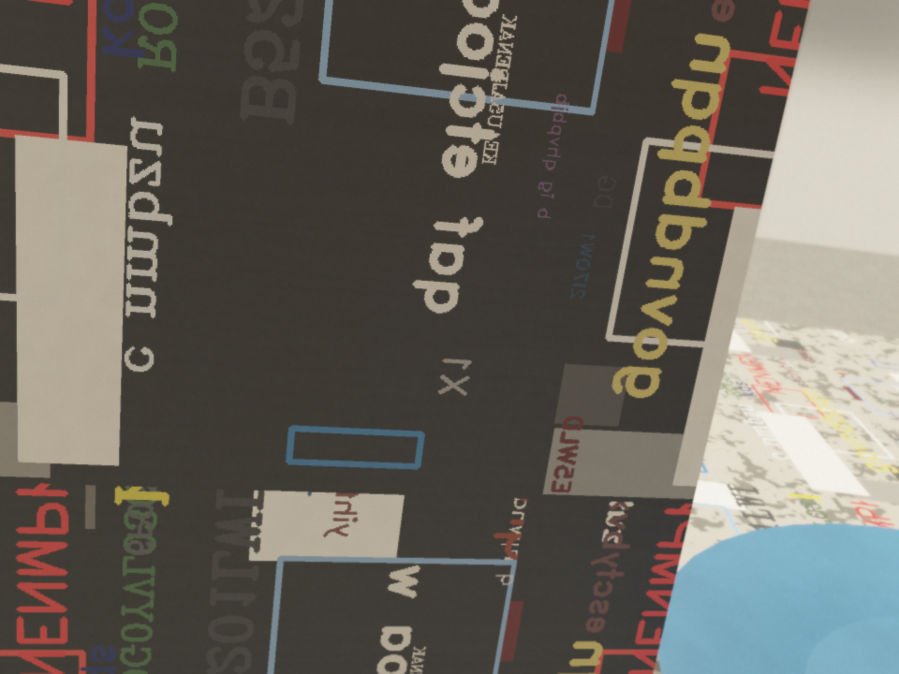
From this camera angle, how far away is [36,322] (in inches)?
9.02

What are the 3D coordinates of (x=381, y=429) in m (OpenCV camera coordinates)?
(-0.017, 0.023, 0.253)

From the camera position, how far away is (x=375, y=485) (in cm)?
25.9

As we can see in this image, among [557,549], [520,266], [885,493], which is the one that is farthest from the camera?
[885,493]

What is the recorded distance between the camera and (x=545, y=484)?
26.7 cm

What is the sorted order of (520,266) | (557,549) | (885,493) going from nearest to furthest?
(520,266), (557,549), (885,493)

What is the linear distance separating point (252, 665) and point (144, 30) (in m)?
0.166

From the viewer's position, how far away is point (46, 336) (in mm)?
230

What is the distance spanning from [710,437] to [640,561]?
0.321 m

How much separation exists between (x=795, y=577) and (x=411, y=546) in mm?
225

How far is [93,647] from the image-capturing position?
0.260m

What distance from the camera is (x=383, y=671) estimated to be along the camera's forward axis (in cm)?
27.9

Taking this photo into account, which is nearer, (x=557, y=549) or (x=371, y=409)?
(x=371, y=409)

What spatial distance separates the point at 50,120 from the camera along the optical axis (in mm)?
215

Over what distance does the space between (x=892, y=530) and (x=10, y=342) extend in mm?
399

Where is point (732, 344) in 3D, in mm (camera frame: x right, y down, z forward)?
(220, 5, 773)

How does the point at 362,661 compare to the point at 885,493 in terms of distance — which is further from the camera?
the point at 885,493

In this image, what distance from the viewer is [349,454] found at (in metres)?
0.254

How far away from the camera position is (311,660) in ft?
0.897

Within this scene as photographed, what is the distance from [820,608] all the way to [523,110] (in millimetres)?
276

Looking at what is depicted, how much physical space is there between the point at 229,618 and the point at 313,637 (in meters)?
0.023

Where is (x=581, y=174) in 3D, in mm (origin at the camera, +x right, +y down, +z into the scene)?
(32, -39, 240)

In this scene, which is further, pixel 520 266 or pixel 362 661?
pixel 362 661
